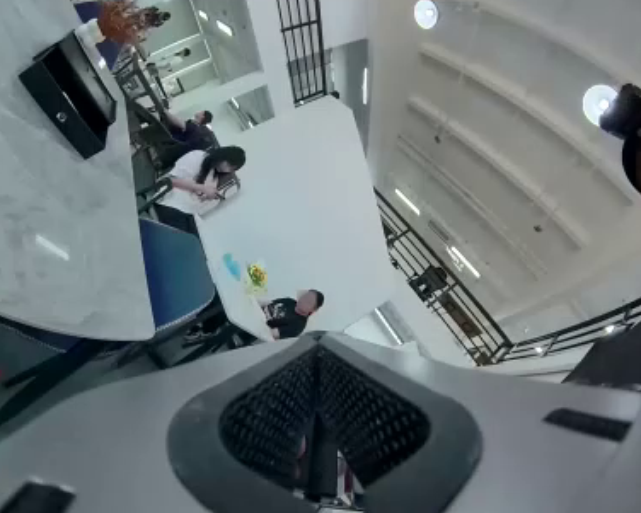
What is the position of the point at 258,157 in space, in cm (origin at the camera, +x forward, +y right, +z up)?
(368.0, -96.1, 150.4)

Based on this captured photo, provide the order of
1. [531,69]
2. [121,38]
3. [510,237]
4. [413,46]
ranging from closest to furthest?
[121,38], [531,69], [413,46], [510,237]

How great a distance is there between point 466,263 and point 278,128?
18.087 feet

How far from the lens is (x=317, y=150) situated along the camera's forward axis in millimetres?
3674

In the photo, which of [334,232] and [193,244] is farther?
[334,232]

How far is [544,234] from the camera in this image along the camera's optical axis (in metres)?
4.227

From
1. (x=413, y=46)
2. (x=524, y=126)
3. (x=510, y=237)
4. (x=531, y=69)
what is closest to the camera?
(x=531, y=69)

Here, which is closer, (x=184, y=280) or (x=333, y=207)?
(x=184, y=280)

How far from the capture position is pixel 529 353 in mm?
3346

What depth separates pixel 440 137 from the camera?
17.164ft

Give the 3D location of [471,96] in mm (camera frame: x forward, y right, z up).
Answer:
(4078, 3059, 3063)

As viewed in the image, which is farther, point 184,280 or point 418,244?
point 418,244

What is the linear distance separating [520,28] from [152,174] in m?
6.061

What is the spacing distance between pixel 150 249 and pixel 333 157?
3318 mm

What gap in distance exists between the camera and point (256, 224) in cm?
323.9

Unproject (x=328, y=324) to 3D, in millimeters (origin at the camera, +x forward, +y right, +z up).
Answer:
(2896, 87, -765)

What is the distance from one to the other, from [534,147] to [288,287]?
4876 mm

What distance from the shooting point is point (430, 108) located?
5004 millimetres

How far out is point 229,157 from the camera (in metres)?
1.762

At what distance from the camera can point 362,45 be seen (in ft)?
13.583

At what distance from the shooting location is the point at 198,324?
2.164 m

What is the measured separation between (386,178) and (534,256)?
4537mm

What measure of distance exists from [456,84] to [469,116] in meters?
0.732
